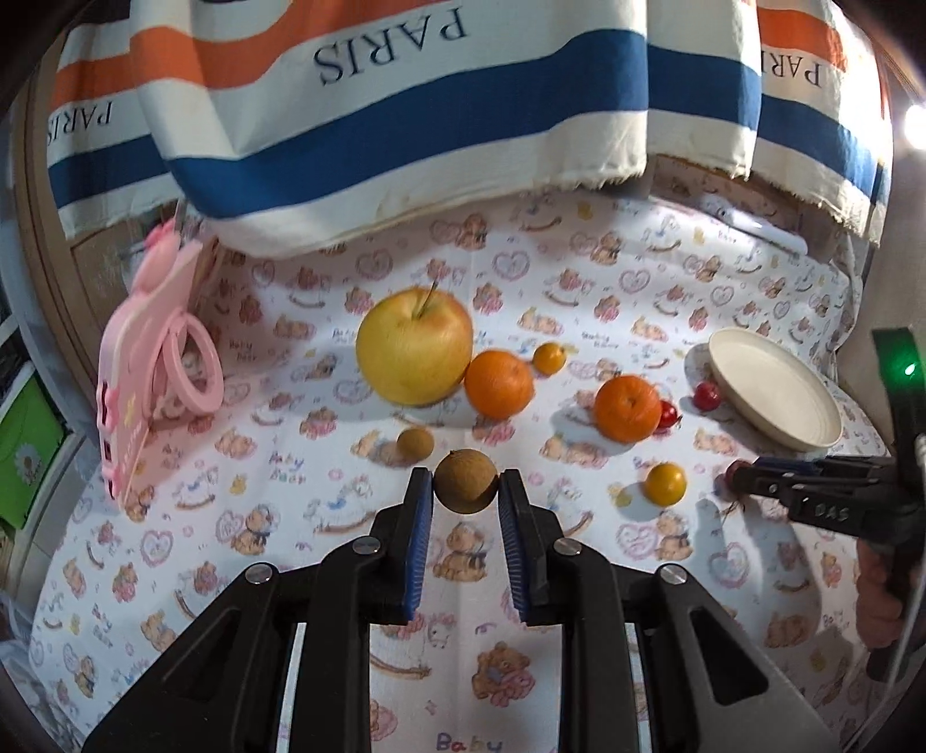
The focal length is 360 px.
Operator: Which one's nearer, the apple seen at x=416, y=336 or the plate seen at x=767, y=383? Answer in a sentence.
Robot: Between the apple seen at x=416, y=336 and the plate seen at x=767, y=383, the lens is nearest to the apple.
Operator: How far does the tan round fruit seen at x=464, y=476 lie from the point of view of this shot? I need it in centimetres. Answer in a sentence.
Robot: The camera is separated from the tan round fruit seen at x=464, y=476 by 11.4 cm.
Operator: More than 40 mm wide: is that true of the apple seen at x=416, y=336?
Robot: yes
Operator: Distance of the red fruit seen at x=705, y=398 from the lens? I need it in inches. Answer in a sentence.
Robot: Looking through the camera, the red fruit seen at x=705, y=398 is about 10.2 in away.
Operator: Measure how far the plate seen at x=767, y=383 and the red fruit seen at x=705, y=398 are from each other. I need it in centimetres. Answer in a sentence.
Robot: The distance of the plate seen at x=767, y=383 from the red fruit seen at x=705, y=398 is about 13.6 cm.
